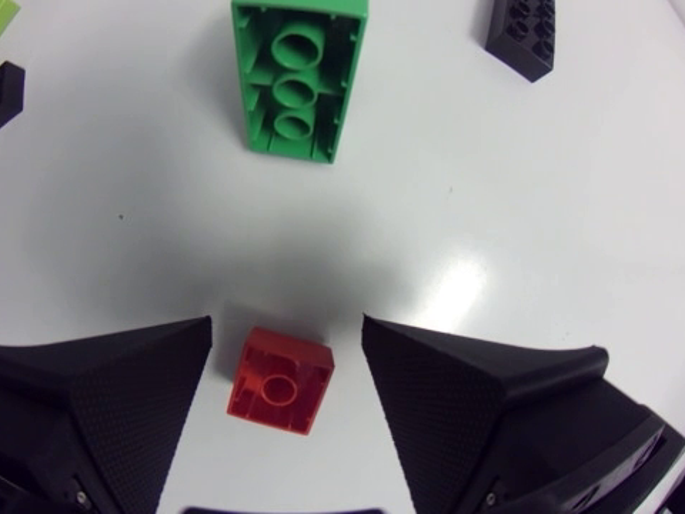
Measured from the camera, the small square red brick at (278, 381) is 10.8 cm away.
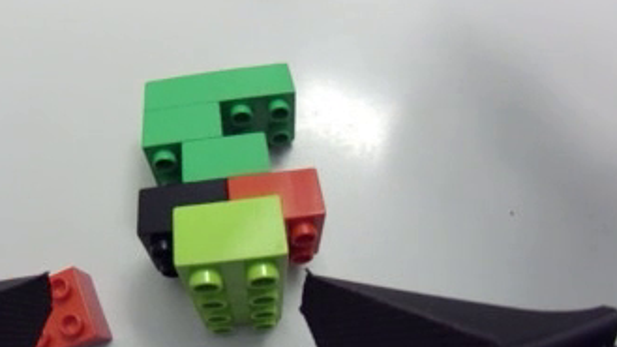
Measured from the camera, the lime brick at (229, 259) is 11.2 cm away.
